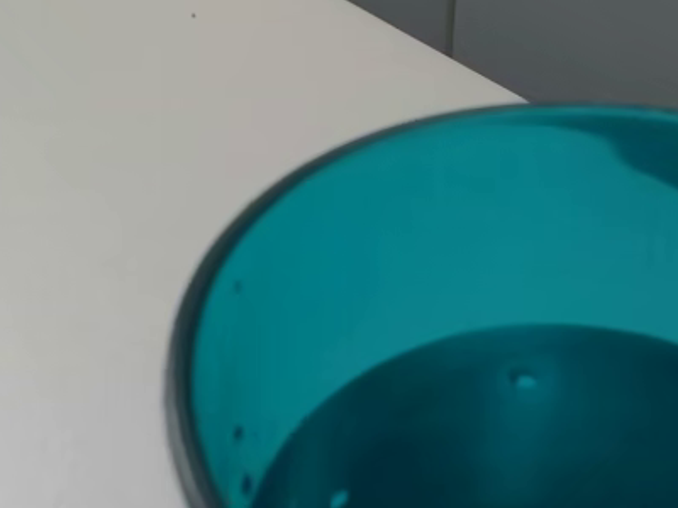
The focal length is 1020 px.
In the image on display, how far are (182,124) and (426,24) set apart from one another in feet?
0.818

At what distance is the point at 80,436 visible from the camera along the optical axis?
19.9 centimetres

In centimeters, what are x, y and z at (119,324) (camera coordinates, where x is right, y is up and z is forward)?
(-4.7, -1.5, 22.4)

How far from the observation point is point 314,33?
336mm

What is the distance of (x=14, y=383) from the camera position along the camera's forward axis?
0.690ft

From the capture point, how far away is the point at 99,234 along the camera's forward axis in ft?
0.819

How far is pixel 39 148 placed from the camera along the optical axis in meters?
0.280

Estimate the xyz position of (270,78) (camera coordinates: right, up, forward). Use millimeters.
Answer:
(-20, 53, 312)

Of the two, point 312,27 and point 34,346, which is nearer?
point 34,346

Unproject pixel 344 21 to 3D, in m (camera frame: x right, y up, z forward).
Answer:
(0.002, 0.077, 0.342)

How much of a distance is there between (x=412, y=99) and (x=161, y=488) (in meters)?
0.154

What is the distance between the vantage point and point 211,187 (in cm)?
26.6

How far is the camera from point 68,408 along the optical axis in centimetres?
20.4

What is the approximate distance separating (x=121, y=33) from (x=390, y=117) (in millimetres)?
98

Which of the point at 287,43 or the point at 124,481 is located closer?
the point at 124,481

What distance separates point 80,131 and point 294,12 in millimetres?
95

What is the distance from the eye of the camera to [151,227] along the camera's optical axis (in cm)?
25.1

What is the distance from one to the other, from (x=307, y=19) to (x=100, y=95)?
0.256ft

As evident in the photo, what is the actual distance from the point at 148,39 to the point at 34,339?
140mm

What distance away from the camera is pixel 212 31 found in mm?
337
